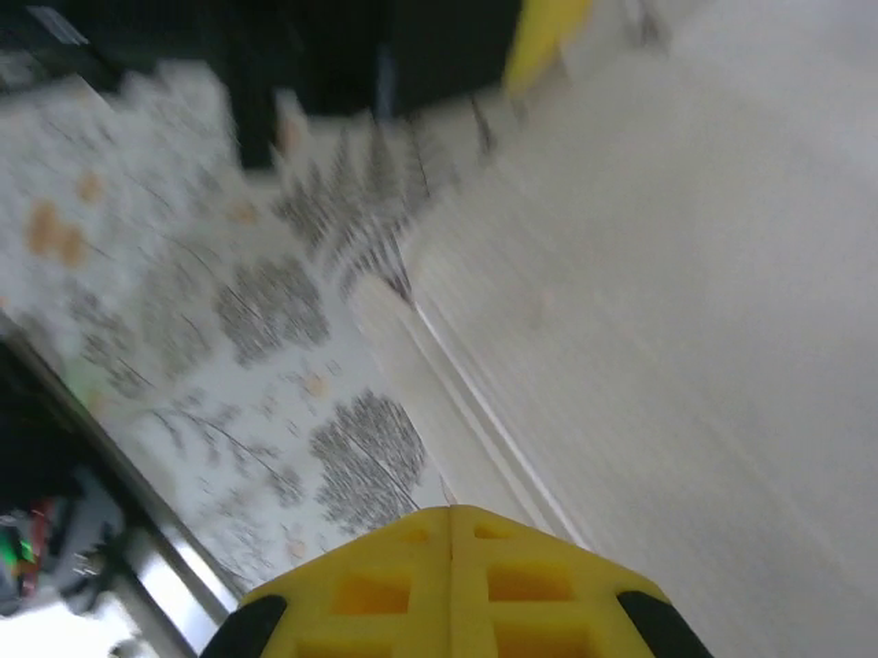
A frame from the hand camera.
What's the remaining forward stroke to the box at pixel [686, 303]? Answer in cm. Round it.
I'd say 9 cm.
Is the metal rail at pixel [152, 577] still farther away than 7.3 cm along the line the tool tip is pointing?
yes
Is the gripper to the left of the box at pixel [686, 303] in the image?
yes
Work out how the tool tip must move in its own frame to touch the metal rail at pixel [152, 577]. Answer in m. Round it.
Shift 0.15 m to the left, 0.16 m down and 0.12 m forward.
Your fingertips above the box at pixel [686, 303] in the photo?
No.
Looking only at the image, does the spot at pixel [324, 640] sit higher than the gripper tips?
No.
